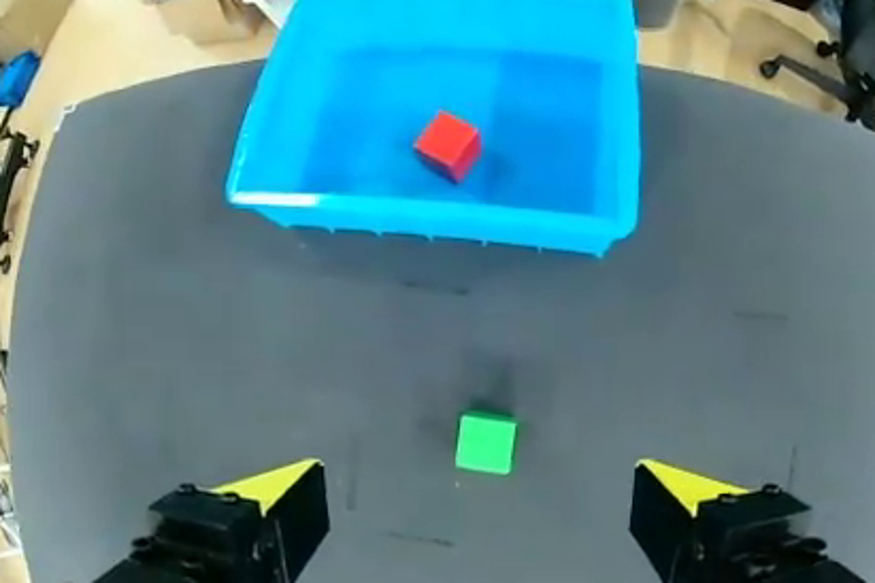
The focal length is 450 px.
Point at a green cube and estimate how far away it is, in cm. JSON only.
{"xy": [486, 439], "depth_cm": 23.5}
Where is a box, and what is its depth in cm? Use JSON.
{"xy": [629, 111], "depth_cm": 20.9}
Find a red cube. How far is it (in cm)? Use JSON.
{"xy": [450, 141], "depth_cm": 25.3}
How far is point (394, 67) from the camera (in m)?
0.294
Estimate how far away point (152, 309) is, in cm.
28.1
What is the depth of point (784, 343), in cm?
26.0
